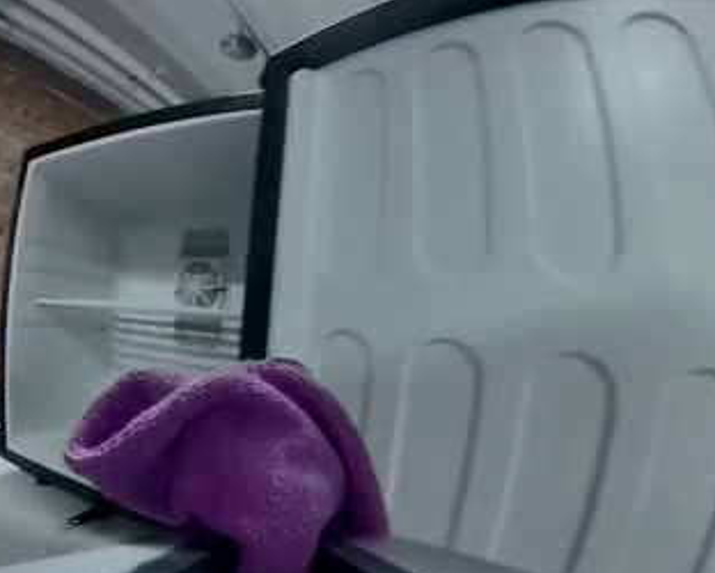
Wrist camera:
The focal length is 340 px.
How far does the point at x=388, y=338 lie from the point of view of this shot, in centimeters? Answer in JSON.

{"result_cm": 19.5}

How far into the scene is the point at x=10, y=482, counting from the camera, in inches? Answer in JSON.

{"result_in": 10.4}

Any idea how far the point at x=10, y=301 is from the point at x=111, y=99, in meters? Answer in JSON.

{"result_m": 2.320}

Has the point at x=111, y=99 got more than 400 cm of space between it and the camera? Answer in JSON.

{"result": false}

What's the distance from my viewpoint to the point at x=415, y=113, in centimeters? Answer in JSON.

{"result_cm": 21.1}

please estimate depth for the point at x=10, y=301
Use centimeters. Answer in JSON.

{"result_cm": 31.0}

